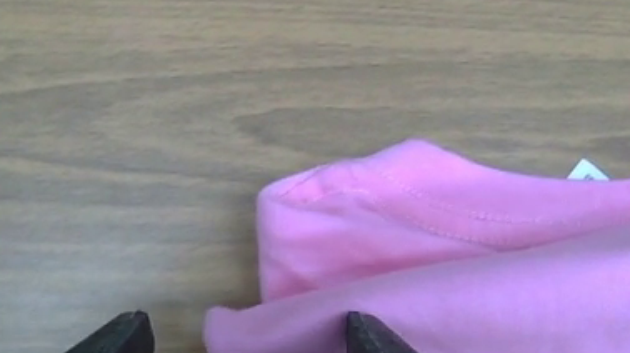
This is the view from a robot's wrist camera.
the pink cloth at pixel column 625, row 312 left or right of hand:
right
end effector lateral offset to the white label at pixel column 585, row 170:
right 107 mm
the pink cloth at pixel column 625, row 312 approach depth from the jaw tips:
15 mm
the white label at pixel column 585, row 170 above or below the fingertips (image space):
above
